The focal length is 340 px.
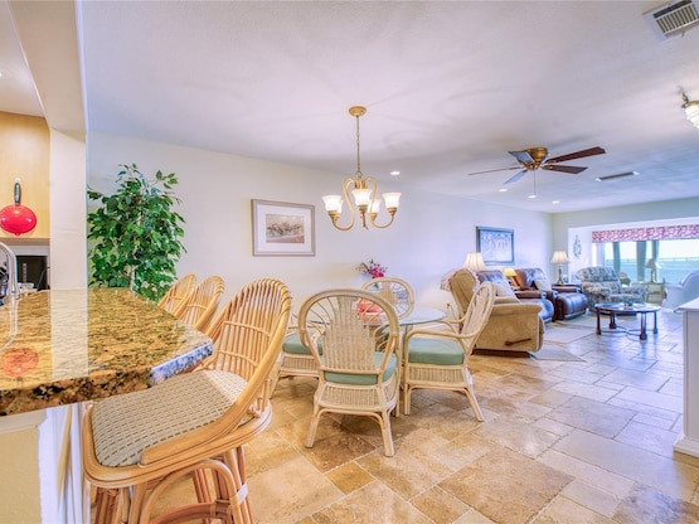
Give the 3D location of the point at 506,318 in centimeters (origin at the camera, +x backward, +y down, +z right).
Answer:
(-402, 65, 182)

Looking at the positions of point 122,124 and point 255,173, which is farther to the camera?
point 255,173

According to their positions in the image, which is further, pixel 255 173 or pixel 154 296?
pixel 255 173

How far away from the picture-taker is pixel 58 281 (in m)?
2.18

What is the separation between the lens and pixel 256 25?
5.46ft

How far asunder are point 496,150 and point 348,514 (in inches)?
143

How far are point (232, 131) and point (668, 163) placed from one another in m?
5.20

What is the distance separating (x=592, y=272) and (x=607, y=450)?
6335 mm

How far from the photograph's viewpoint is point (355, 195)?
107 inches

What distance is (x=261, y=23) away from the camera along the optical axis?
1.65 meters

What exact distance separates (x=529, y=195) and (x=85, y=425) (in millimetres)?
6988

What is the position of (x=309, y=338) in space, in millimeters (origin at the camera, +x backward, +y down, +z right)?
(-1943, 444, -241)

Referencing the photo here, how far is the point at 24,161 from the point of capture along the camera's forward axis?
2.24 metres

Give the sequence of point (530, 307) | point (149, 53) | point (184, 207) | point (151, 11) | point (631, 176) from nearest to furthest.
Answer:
point (151, 11), point (149, 53), point (184, 207), point (530, 307), point (631, 176)

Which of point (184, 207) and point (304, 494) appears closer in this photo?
point (304, 494)

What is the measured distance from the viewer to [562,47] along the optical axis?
1.97 meters

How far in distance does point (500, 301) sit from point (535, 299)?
1851 mm

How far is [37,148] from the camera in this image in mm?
2281

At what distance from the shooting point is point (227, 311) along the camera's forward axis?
1.26 meters

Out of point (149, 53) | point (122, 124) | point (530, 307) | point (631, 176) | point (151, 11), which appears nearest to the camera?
point (151, 11)

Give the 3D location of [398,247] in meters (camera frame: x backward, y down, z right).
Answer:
(-5.26, -0.23, 0.74)

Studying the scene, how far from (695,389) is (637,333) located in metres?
3.78

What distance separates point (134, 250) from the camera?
256 cm
